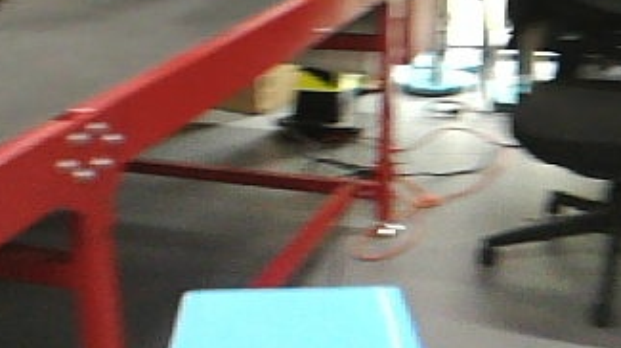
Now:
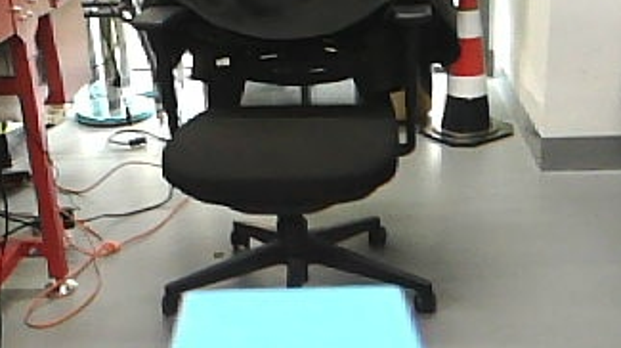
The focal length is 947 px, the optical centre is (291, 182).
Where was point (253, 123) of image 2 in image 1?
[600, 93]
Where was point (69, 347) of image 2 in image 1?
[388, 280]
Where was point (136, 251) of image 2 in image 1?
[453, 207]
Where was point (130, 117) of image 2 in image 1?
[448, 89]
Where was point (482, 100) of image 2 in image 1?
out of view
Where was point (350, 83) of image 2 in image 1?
out of view
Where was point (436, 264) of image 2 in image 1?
out of view
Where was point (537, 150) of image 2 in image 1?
out of view
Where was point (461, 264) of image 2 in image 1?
out of view
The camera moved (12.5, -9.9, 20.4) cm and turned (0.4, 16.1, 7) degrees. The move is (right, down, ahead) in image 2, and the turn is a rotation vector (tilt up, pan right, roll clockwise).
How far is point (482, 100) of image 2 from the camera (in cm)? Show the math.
In image 1: out of view, so can't triangulate
Estimated depth ≈ 298.8 cm
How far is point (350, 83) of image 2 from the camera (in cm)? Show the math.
In image 1: out of view, so can't triangulate
Estimated depth ≈ 221.3 cm
